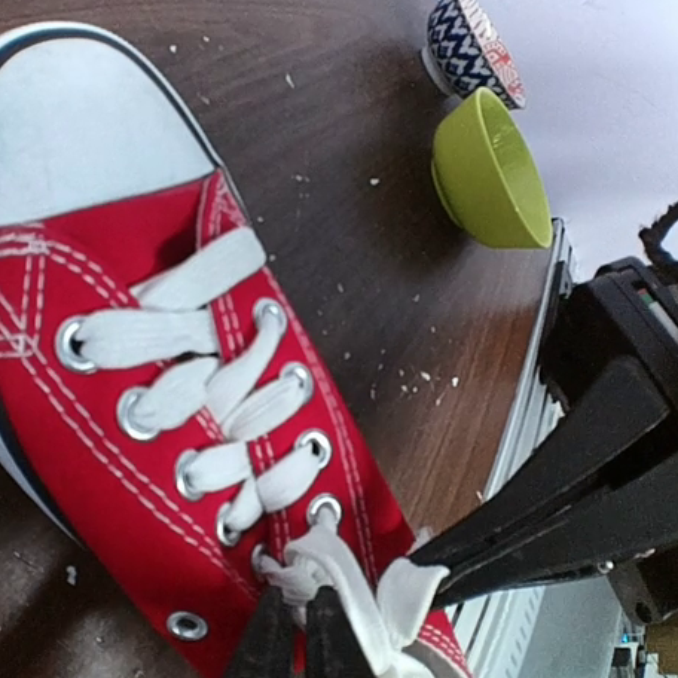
Prompt: Suppose the image is rotated 180 degrees. Which of the red shoe or the green cup would end up nearer the top edge?
Response: the red shoe

Prompt: If this photo were printed on thin paper and viewed from the front, which side would the green cup be on, right or left?
Response: right

Prompt: Were the wrist camera rolled upside down about its lens axis, would the red shoe show up to the right or left of the green cup?
Response: right

Prompt: If arms enter from the left and right edges of the photo and the nearer arm always does the grasp, should the left arm take the red shoe?
Response: yes

Prompt: Is the strip of image to the left of the patterned bowl seen at (466, 57) wider than the strip to its right?
Response: yes

Prompt: If the camera panned right, would the patterned bowl seen at (466, 57)'s distance from the centre of the view grow?
Response: no

